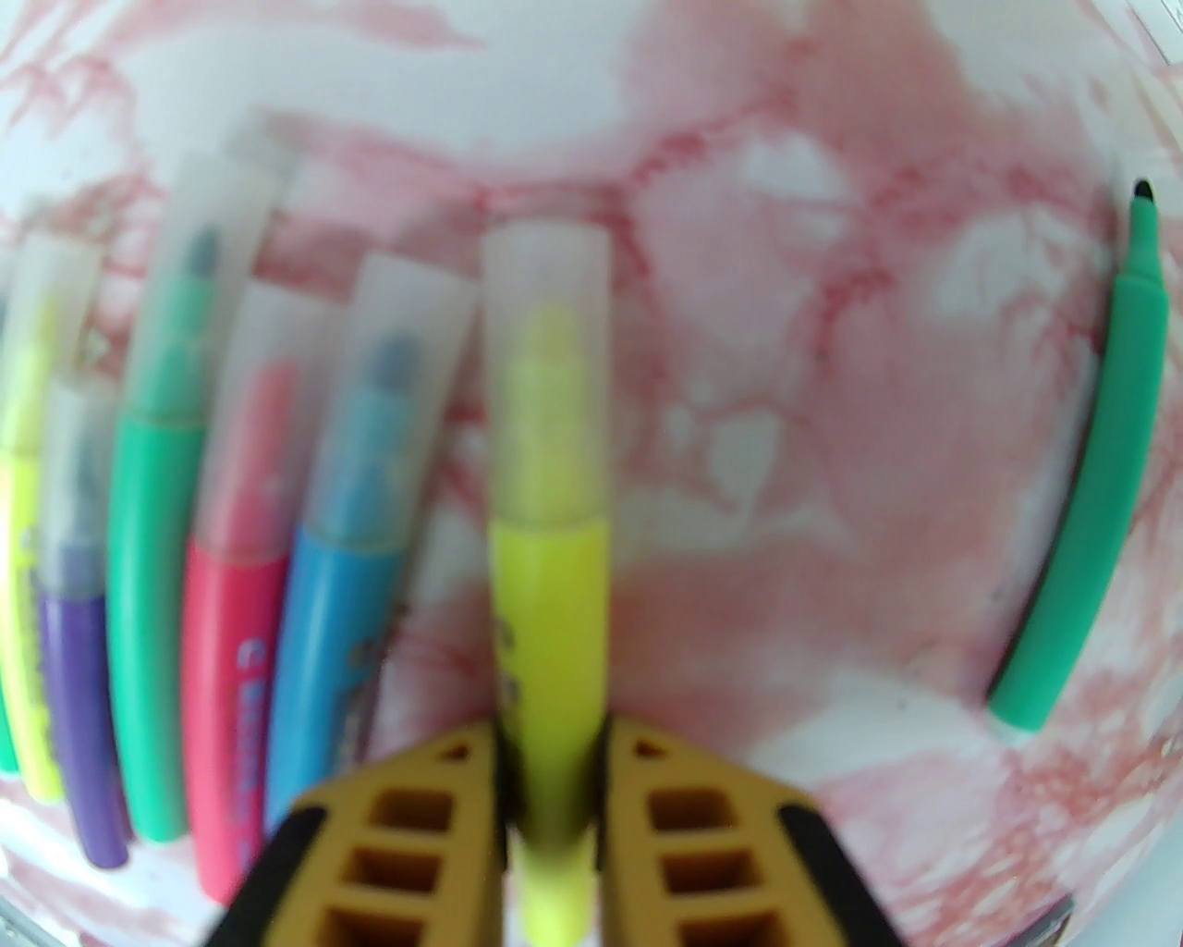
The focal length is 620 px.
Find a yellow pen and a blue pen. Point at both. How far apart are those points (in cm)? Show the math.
Yellow pen: at (548, 288), depth ~ 7.0 cm
Blue pen: at (400, 356), depth ~ 7.8 cm
Difference in the image plane ~ 2.0 cm
Depth difference = 7.8 - 7.0 = 0.8 cm
Straight-line distance = sqrt(difference in the image plane**2 + depth difference**2) = sqrt(2.0**2 + 0.8**2) = 2.2 cm
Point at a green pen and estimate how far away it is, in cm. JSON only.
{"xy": [1037, 679], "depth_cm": 8.4}
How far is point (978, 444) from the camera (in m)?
0.085
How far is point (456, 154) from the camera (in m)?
0.075
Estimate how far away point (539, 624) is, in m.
0.075
